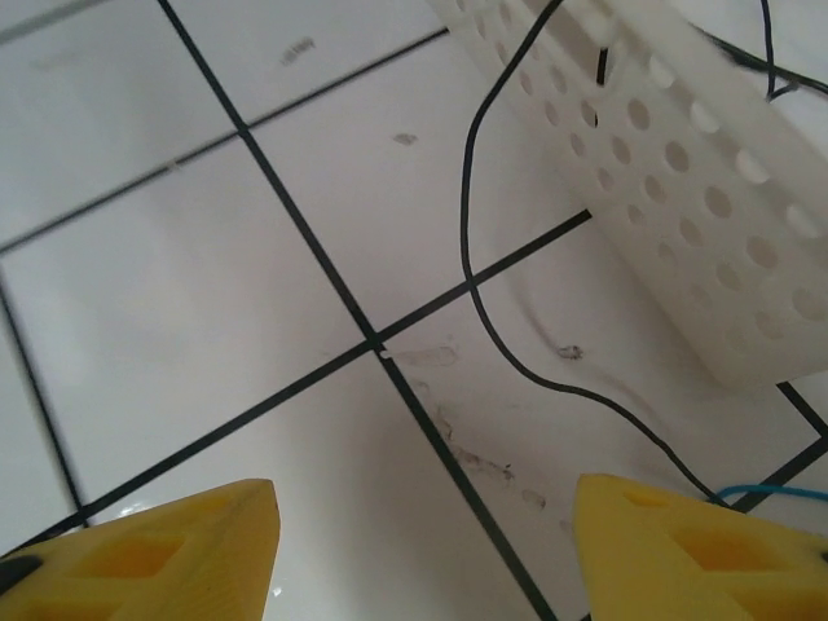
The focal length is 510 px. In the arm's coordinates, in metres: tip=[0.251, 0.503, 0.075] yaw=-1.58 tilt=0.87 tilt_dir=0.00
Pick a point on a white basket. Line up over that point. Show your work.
White basket: pixel (694, 175)
Where the gripper would land: (426, 515)
Gap right in the image ≈ 0.064 m
Gap up in the image ≈ 0.071 m
Image right, in the arm's axes = (cos(yaw), sin(yaw)) = (cos(-1.58), sin(-1.58)) = (-0.009, -1.000)
Image up, in the arm's axes = (-sin(yaw), cos(yaw)) = (1.000, -0.009)
Move = gap right × image right + gap up × image up = 0.064 × (-0.009, -1.000) + 0.071 × (1.000, -0.009) = (0.070, -0.065) m
Target = tip + move = (0.251, 0.503) + (0.070, -0.065) = (0.321, 0.438) m
Distance to move = √(0.070² + (-0.065)²) = 0.096 m
Already lined up (within 0.02 m)? 0.096 ≥ 0.02, so no
